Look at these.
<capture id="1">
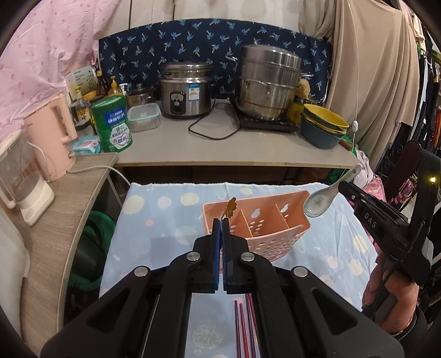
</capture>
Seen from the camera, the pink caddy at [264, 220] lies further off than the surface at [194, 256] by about 22.6 cm.
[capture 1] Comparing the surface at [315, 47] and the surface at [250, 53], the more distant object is the surface at [315, 47].
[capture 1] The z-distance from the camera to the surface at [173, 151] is 54.9 cm.
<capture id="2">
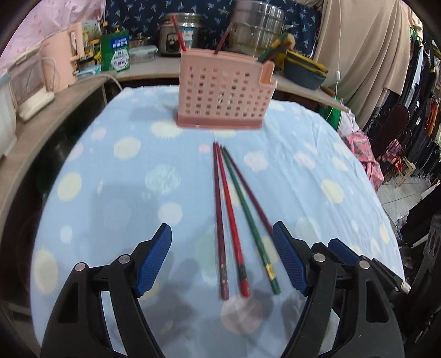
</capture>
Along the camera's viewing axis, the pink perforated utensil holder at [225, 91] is 27.0 cm out.
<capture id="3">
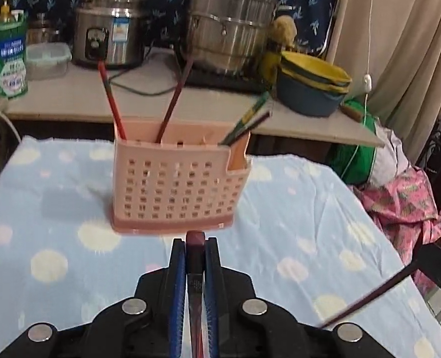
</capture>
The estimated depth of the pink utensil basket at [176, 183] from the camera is 38.7 cm.
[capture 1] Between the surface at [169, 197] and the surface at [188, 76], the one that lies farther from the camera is the surface at [188, 76].
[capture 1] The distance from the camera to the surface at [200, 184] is 46.6 cm.
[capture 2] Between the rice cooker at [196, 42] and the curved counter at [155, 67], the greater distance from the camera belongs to the rice cooker.
